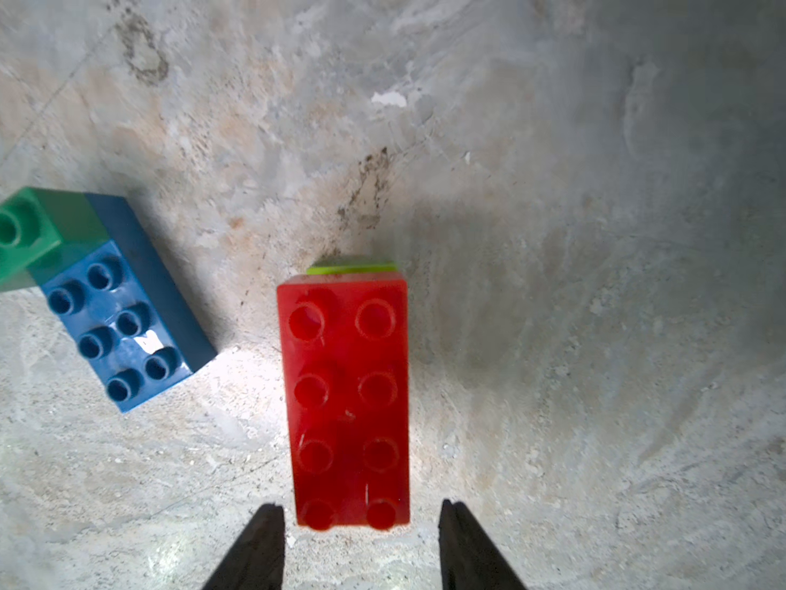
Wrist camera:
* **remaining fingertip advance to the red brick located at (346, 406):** 1.3 centimeters
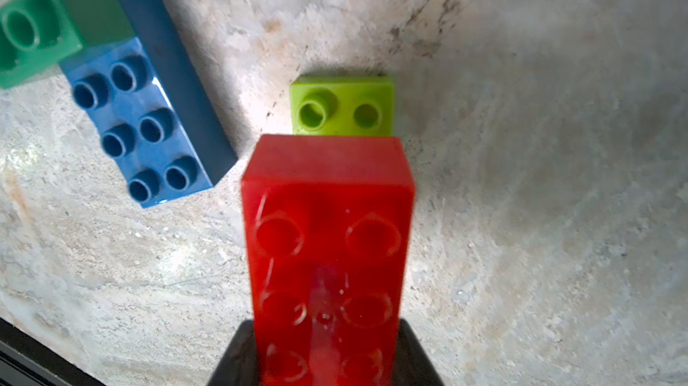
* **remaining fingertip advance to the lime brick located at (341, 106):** 3.4 centimeters
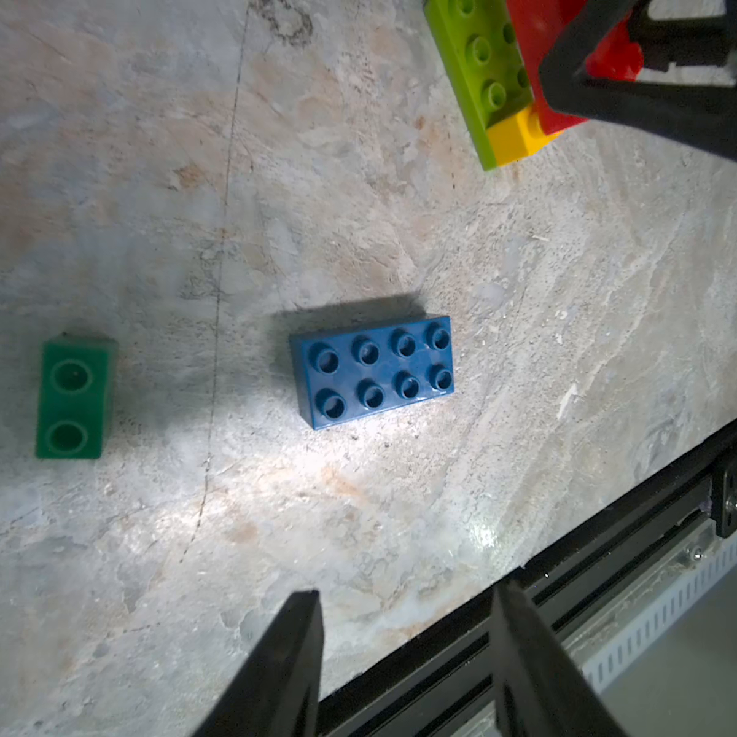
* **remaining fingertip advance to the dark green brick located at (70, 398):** 3.8 centimeters
